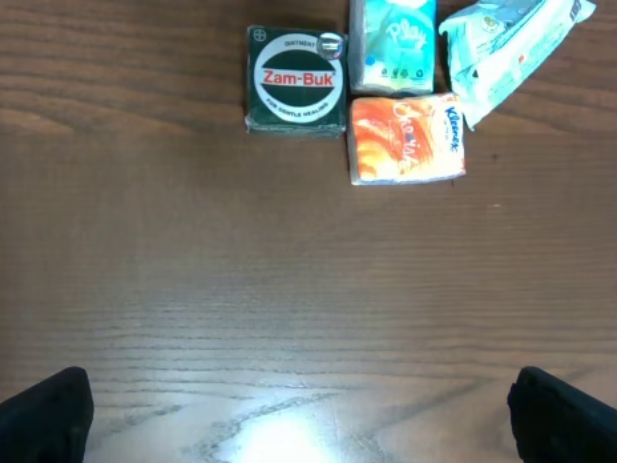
**What is the current distance between the fingertips and the green Zam-Buk tin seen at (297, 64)? Answer in cm.**
22.6 centimetres

**What is the current distance between the fingertips and the teal tissue pack seen at (394, 24)? Answer in cm.**
24.8 centimetres

**What is the current distance between the fingertips and the teal pouch seen at (505, 32)? Answer in cm.**
27.0 centimetres

